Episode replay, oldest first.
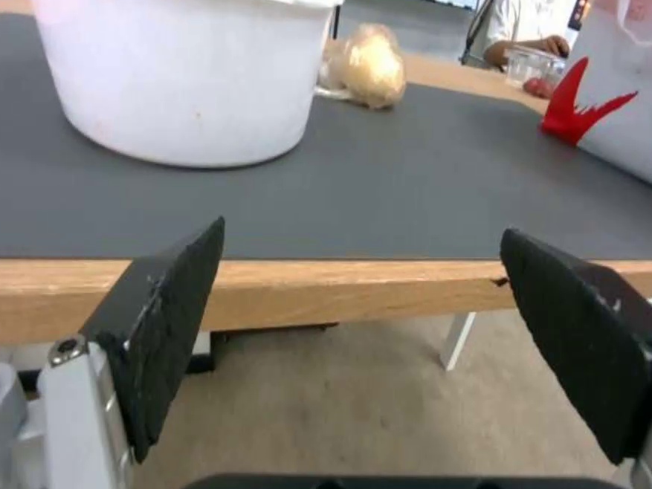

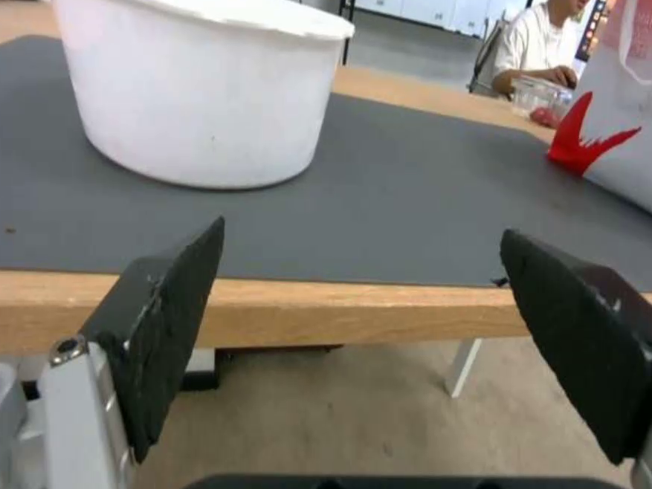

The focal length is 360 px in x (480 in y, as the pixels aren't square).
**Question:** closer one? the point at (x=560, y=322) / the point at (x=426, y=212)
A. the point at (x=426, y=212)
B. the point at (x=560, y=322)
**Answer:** B

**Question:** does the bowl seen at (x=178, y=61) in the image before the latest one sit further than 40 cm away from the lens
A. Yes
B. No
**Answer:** B

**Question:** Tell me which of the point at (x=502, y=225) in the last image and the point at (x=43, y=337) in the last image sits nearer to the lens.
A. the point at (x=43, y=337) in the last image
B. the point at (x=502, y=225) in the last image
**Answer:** A

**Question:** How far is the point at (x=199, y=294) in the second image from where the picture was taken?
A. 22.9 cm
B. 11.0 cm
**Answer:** B

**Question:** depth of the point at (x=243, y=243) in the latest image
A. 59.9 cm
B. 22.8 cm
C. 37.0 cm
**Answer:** B

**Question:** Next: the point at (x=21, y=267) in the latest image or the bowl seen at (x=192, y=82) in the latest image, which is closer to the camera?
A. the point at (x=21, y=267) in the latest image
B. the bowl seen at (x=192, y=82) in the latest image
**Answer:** A

